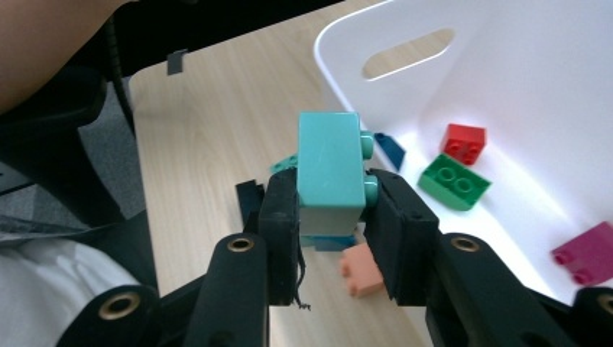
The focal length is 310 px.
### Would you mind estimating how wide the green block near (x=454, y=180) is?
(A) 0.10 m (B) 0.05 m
(B) 0.05 m

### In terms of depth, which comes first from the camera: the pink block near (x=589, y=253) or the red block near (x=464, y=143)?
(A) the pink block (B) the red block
(A) the pink block

